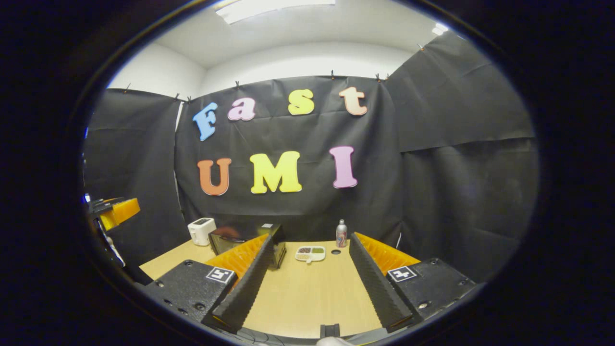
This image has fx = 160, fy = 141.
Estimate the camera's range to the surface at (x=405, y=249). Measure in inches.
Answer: Its depth is about 31.5 in.
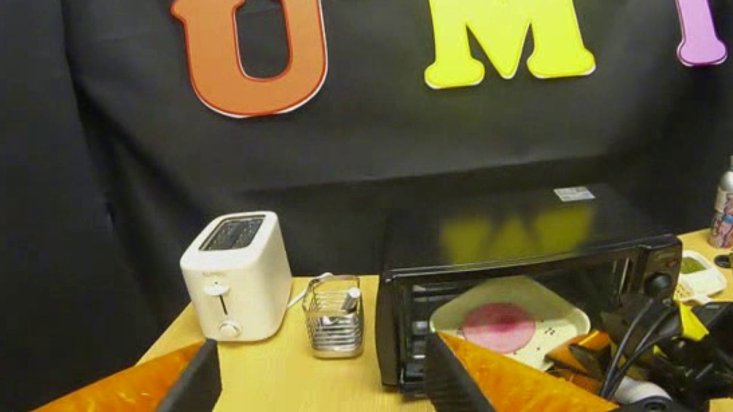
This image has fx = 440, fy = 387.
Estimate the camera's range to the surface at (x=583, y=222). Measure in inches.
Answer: Its depth is about 17.2 in.
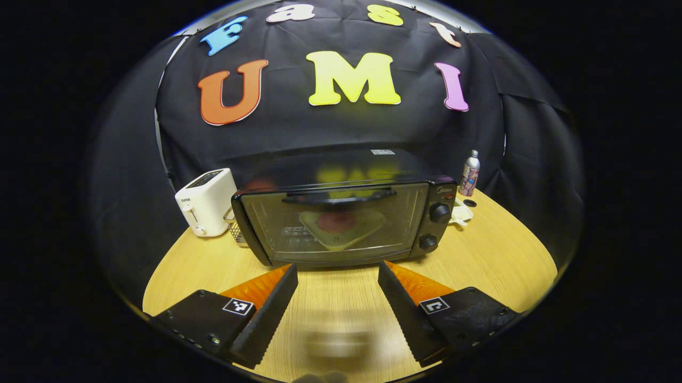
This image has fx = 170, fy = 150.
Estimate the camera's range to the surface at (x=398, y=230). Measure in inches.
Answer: Its depth is about 9.4 in.
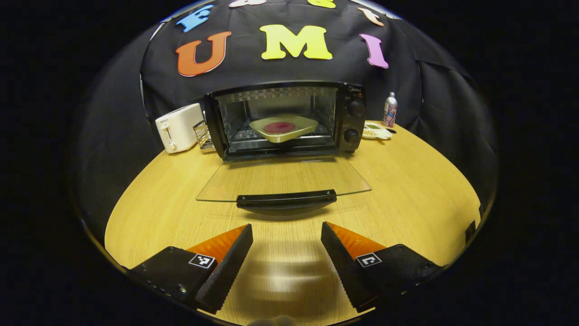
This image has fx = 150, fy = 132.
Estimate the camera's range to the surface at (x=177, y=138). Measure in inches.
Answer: Its depth is about 14.1 in.
